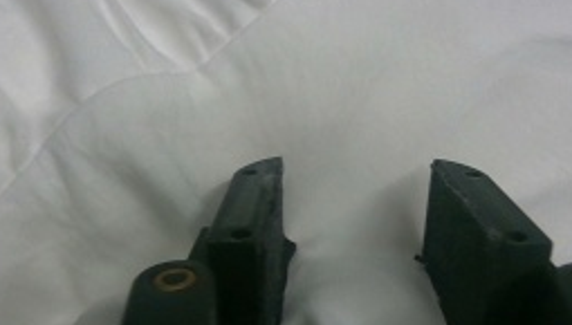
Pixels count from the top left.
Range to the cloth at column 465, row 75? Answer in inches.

Depth: 7.1 inches.

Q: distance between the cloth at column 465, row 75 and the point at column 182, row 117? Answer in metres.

It's about 0.104 metres.

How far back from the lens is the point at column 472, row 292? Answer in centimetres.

About 8.4 centimetres.

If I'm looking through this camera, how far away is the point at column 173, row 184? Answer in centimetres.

Roughly 15.2 centimetres.

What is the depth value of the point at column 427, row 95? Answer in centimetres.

I'd say 17.6 centimetres.

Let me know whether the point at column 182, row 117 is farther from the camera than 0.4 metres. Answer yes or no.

no

